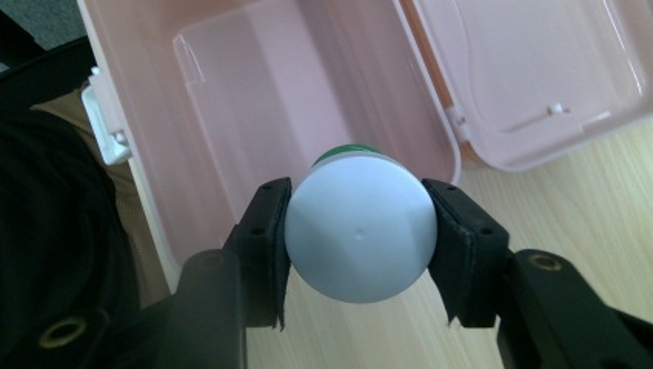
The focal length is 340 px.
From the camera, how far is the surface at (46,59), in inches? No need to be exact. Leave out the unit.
19
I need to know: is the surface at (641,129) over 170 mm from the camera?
Yes.
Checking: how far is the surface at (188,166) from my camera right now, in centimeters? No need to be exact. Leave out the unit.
24
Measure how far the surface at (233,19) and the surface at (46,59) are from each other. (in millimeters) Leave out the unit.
359
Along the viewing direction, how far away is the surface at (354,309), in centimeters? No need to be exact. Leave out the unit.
29
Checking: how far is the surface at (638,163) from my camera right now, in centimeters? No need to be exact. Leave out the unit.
31
